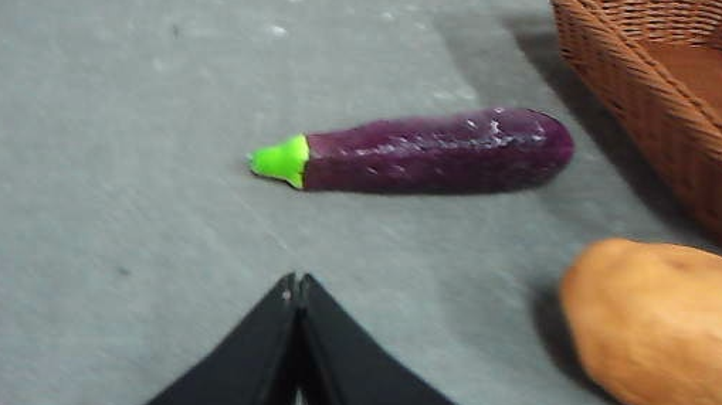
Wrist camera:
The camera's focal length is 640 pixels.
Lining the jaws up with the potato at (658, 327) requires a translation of 122 millimeters right and 56 millimeters down.
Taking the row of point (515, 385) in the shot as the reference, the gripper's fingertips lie above it.
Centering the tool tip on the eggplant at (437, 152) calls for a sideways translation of 71 millimeters right.
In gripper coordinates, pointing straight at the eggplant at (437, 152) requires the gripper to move down.
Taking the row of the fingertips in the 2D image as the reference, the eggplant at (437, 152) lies above it.
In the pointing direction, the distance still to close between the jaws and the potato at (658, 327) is 71 millimeters.
